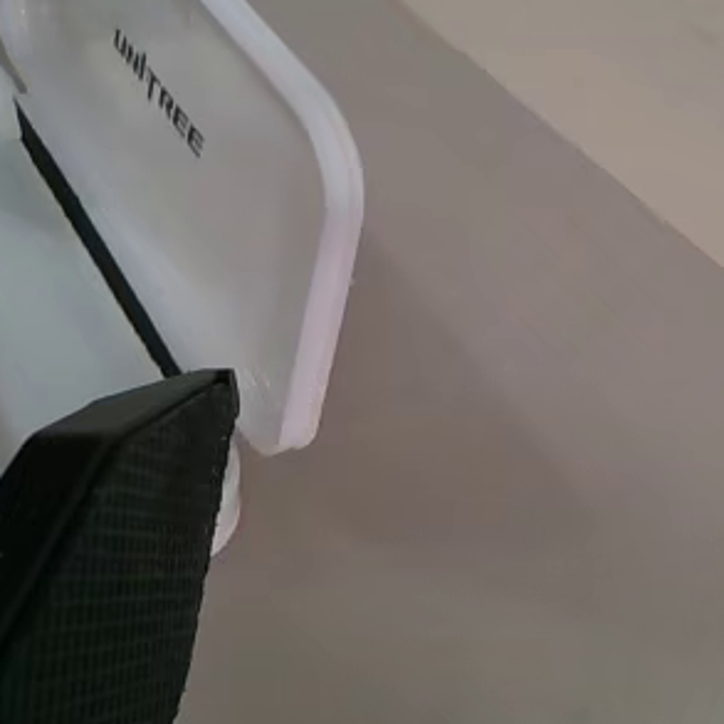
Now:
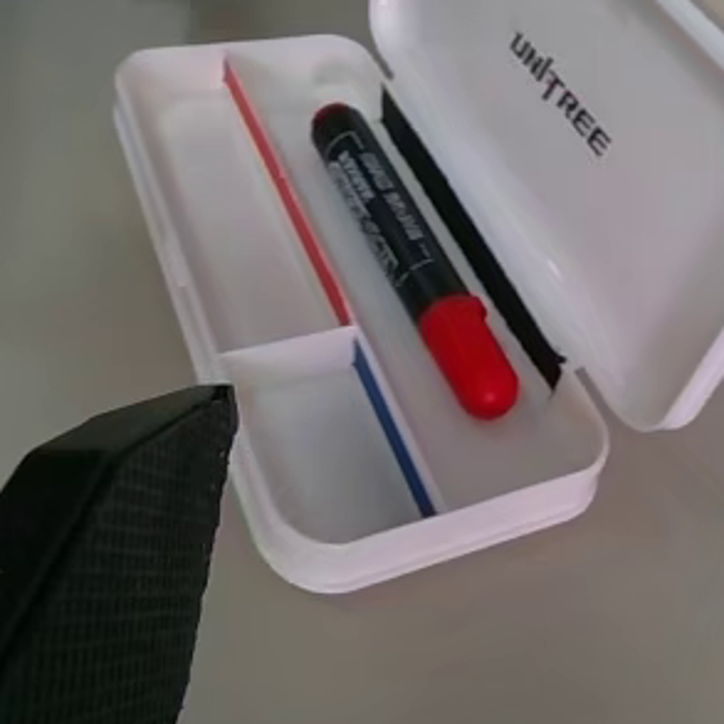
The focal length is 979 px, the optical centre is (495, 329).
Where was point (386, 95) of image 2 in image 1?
[19, 110]
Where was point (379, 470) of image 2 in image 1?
out of view
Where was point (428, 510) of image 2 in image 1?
hidden
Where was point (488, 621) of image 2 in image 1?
hidden
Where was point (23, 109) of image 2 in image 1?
out of view
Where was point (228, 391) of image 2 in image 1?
on the gripper
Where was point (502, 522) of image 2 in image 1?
hidden
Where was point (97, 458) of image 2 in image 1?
on the gripper
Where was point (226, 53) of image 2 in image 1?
out of view
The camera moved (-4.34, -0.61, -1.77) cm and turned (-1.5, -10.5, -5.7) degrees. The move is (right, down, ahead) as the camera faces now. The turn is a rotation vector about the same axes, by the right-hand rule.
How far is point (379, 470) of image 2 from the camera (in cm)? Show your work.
Same point in image 1: out of view, so can't triangulate
Depth by eye ≈ 23.0 cm
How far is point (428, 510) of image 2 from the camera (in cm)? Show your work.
Same point in image 1: hidden, so can't triangulate
Depth by eye ≈ 22.5 cm
